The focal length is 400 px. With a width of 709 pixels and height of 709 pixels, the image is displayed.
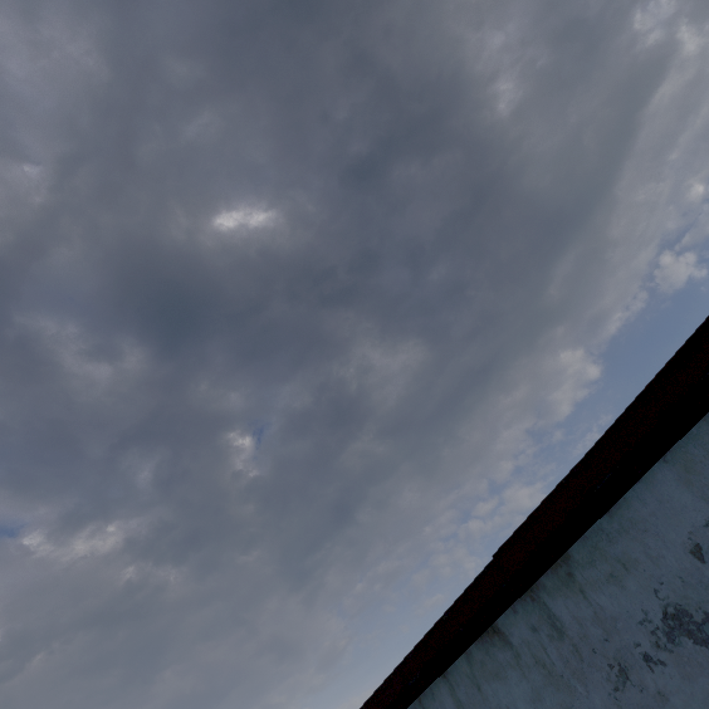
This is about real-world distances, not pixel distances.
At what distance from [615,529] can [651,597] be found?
35 centimetres

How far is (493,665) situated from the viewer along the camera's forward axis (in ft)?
9.33

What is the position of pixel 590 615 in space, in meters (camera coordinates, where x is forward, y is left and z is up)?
(2.33, -1.40, -1.55)

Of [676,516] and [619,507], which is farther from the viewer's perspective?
[619,507]

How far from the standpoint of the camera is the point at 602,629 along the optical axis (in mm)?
2266

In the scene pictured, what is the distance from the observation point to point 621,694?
216 cm

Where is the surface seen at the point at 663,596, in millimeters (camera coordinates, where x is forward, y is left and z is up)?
(2038, -1616, -1265)

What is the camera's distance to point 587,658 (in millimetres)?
2320

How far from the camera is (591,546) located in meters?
2.35

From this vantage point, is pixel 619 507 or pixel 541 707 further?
pixel 541 707

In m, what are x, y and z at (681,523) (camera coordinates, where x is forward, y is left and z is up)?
(2.00, -1.68, -0.87)

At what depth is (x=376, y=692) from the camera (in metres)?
3.77

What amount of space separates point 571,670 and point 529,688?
0.38 meters

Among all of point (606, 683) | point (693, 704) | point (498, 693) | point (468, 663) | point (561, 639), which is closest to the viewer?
point (693, 704)

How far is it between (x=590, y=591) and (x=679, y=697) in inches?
21.3

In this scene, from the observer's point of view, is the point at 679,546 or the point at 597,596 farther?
the point at 597,596

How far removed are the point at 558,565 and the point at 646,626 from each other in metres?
0.51

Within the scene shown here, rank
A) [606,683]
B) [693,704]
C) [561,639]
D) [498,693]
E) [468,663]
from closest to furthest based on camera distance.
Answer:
[693,704] → [606,683] → [561,639] → [498,693] → [468,663]

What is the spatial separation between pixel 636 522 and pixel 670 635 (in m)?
0.54

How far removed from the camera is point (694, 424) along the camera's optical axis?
1.97 meters

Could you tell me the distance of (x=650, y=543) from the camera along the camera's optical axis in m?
2.10

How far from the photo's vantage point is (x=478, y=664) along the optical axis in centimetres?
295

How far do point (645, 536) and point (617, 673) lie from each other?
80cm
